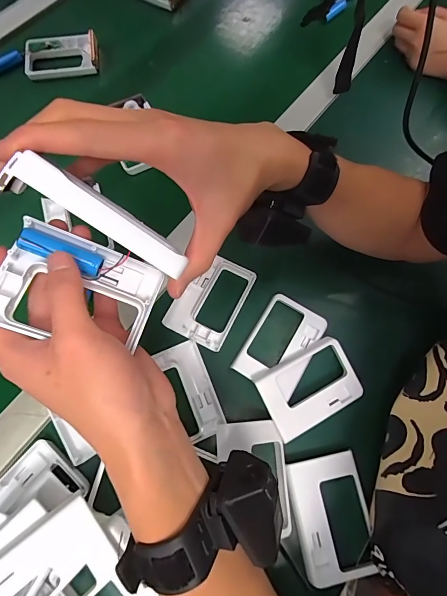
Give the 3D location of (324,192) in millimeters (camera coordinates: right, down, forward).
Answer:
(78, -82, 272)

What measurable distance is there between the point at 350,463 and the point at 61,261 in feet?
0.985

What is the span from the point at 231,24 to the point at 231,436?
2.007 ft

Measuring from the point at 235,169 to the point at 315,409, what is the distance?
24.6cm

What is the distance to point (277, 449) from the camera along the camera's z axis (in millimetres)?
348

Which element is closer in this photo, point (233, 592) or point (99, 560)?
point (233, 592)

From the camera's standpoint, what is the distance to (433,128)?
1.588ft

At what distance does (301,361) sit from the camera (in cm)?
35.6

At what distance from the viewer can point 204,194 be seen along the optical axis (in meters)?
0.205

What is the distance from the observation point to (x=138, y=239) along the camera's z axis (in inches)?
7.43

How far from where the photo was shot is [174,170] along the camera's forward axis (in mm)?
193

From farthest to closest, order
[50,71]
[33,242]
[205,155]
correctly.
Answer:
[50,71] > [33,242] > [205,155]

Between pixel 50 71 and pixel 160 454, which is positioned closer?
pixel 160 454

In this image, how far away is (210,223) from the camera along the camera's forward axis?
0.698 feet

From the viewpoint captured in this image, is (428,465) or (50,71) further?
(50,71)

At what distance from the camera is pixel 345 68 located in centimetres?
44.2

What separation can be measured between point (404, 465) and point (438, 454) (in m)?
0.026

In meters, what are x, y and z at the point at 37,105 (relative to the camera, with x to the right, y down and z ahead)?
(-0.261, -0.273, 0.509)

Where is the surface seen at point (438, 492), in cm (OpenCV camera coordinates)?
(14.8, 13.2, 25.8)

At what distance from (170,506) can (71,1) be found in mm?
680

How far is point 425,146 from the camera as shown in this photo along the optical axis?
0.496m

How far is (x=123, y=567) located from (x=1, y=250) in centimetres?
19.5

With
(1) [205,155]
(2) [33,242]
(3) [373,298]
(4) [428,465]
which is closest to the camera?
(1) [205,155]
